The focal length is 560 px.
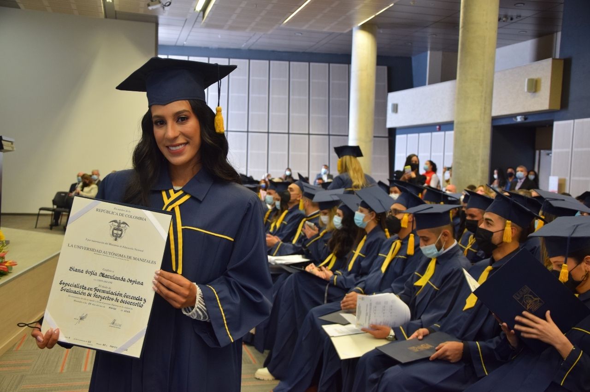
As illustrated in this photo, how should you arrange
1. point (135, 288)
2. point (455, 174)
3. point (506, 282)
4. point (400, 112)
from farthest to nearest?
point (400, 112) > point (455, 174) > point (506, 282) > point (135, 288)

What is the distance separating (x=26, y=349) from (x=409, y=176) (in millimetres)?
6413

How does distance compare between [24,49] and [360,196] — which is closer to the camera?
[360,196]

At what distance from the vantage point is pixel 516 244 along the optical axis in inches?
139

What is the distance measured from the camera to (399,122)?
20.4 metres

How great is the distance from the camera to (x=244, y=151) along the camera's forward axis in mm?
21797

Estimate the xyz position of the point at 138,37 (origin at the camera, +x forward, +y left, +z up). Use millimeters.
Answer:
(14828, 4171, 4220)

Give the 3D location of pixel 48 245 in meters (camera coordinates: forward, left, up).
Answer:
(7.20, 3.18, -0.64)

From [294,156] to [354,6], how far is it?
10.4 m

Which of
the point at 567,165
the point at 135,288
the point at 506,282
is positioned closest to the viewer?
the point at 135,288

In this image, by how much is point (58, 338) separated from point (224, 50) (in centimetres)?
2108

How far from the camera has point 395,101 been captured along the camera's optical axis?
20.5 meters

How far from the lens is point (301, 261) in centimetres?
559

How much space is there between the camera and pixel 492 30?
1039cm

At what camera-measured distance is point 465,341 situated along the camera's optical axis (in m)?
3.06

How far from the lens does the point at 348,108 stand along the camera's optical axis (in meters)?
22.8

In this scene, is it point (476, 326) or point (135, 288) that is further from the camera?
point (476, 326)

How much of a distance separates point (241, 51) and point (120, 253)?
69.4ft

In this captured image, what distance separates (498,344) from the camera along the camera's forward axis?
116 inches

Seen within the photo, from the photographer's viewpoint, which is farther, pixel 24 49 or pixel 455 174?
pixel 24 49

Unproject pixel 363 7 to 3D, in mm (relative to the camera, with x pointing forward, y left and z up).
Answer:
(12234, -1511, 4138)

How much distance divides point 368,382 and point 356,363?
344mm

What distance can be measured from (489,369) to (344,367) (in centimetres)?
101
